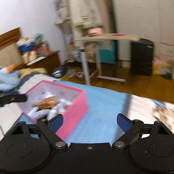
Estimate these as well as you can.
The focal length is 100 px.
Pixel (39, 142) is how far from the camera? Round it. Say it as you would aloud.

five centimetres

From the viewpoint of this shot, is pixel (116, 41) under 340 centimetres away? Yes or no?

yes

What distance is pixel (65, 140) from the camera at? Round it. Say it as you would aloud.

thirty-three centimetres

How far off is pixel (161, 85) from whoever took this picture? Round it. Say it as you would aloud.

one hundred ten centimetres

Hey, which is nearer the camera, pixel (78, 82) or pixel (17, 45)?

pixel (17, 45)

